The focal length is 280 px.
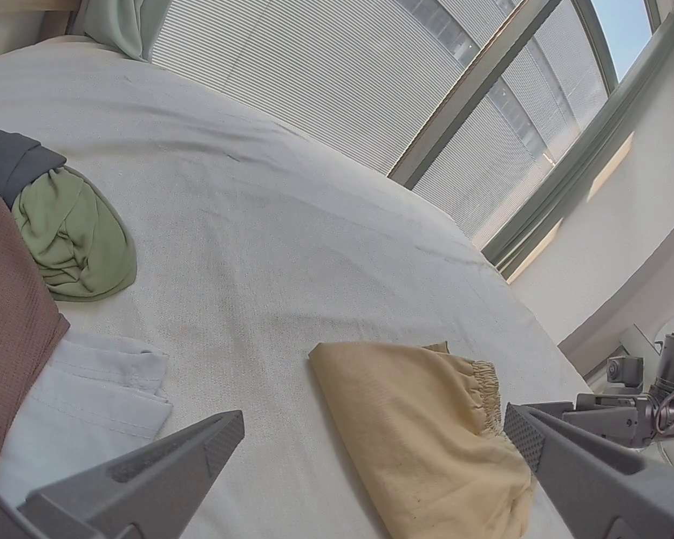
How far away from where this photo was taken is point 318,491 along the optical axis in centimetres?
17.5

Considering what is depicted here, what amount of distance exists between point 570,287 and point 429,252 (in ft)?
4.95

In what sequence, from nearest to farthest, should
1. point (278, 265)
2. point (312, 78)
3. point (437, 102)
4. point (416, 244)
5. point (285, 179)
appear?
point (278, 265), point (285, 179), point (416, 244), point (312, 78), point (437, 102)

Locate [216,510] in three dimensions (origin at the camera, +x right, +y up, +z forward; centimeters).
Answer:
(-8.0, -14.9, 13.5)

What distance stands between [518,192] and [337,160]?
1.47m

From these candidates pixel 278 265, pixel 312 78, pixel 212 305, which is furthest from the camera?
pixel 312 78

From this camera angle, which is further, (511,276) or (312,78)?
(511,276)

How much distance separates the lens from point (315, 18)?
0.87 m

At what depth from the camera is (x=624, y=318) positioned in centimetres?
146.8

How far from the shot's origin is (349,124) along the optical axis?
48.02 inches

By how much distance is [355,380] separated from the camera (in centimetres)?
24.0

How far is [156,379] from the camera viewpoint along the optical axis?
17.1 centimetres

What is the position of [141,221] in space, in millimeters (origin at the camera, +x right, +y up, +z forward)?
(-214, 52, 273)

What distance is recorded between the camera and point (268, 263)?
1.120 feet

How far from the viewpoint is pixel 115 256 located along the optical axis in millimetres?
203

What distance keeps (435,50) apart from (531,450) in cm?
153.5

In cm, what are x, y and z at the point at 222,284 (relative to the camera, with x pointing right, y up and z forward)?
(-11.8, -1.5, 27.8)

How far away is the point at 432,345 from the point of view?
1.212ft

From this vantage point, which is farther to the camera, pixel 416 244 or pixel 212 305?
pixel 416 244

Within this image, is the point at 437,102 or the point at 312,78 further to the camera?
the point at 437,102

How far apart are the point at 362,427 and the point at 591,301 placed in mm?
1992

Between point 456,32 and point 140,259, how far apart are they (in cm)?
155.4

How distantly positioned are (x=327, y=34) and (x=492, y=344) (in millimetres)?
1232
